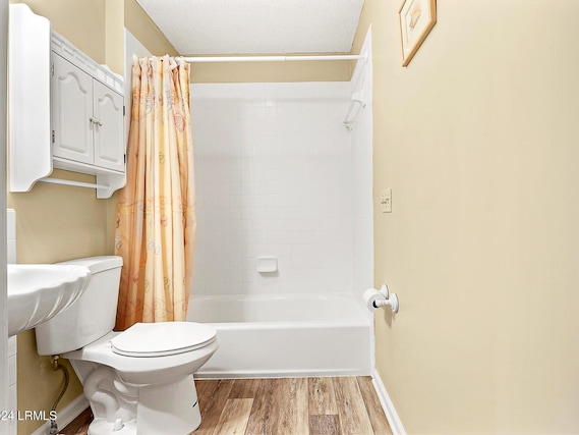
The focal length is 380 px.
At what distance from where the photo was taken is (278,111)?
3.21 meters

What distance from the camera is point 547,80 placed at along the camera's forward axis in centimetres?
62

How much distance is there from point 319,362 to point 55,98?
191 cm

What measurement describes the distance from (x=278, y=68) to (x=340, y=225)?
1.40 meters

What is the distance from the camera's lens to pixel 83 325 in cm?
178

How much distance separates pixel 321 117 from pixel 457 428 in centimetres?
262

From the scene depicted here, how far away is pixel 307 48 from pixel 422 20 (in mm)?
2101

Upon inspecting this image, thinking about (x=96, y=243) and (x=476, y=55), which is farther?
(x=96, y=243)

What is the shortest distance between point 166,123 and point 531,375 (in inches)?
85.6

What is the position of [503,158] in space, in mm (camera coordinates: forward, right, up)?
(757, 429, 118)

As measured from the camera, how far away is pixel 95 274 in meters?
1.85

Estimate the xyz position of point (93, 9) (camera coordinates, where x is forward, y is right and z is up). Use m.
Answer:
(2.16, -1.08, 1.15)

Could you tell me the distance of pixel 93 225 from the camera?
2.15m

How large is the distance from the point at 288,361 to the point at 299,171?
154 centimetres

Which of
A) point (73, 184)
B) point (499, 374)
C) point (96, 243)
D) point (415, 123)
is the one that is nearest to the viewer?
point (499, 374)

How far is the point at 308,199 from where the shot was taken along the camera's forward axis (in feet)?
10.5

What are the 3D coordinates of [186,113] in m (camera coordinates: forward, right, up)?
(2.37, -0.63, 0.63)

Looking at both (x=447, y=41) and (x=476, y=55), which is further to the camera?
(x=447, y=41)

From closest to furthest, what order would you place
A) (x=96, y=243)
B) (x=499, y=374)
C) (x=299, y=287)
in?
(x=499, y=374)
(x=96, y=243)
(x=299, y=287)

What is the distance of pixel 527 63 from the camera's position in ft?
2.20

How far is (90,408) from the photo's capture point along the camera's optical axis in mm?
2060

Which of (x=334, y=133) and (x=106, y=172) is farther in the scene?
(x=334, y=133)

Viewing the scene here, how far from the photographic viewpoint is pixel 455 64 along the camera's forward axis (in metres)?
0.98
